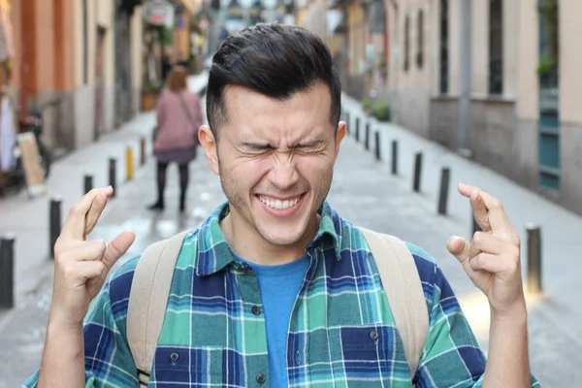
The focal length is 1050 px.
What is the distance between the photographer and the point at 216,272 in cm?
214

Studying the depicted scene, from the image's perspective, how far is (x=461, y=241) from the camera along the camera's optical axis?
2.03m

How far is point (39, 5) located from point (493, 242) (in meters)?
19.1

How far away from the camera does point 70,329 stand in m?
2.00

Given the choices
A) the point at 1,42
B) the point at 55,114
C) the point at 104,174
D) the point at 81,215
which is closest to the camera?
the point at 81,215

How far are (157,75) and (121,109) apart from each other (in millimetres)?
12134

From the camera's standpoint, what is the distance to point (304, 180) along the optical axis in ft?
7.05

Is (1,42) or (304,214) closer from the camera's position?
(304,214)

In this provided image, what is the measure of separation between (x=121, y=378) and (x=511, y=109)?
16032 millimetres

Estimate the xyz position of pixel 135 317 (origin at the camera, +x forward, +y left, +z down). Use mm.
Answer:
(2102, 312, 248)

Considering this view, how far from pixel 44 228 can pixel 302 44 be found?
10313 mm

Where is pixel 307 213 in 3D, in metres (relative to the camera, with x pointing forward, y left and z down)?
(2.16, -0.04, 0.04)

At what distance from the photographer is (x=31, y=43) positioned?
789 inches

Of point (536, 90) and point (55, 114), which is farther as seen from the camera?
point (55, 114)

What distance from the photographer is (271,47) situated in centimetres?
213

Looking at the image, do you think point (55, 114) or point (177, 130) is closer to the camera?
point (177, 130)

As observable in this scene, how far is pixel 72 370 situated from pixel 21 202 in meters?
12.8

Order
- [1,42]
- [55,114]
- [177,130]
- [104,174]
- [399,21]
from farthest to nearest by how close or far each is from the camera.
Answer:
[399,21]
[55,114]
[104,174]
[1,42]
[177,130]

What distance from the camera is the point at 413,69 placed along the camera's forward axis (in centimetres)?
2964

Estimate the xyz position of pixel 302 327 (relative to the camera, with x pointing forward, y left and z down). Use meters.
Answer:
(2.09, -0.02, 0.27)

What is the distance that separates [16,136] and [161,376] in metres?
13.6

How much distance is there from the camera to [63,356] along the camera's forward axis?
6.55 feet

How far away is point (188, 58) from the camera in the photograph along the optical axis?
59125mm
